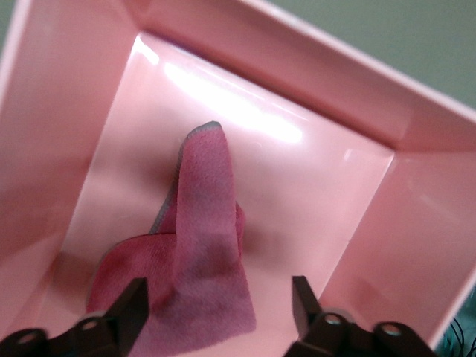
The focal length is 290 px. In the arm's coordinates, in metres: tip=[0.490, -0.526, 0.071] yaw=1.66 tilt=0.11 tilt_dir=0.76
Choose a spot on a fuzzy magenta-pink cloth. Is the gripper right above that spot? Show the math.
Fuzzy magenta-pink cloth: at (201, 253)
Going straight down, the gripper lands at: (220, 271)
Offset right in the image ≈ -0.012 m
Offset up in the image ≈ 0.011 m
Image right, in the arm's axes = (cos(yaw), sin(yaw)) = (cos(1.66), sin(1.66)) = (-0.089, 0.996)
Image up, in the arm's axes = (-sin(yaw), cos(yaw)) = (-0.996, -0.089)
Move = offset right × image right + offset up × image up = -0.012 × (-0.089, 0.996) + 0.011 × (-0.996, -0.089) = (-0.010, -0.013) m
New position = tip + move = (0.490, -0.526) + (-0.010, -0.013) = (0.480, -0.539) m
Length of the move = √((-0.010)² + (-0.013)²) = 0.016 m
Lined up (within 0.02 m)? 0.016 < 0.02, so yes
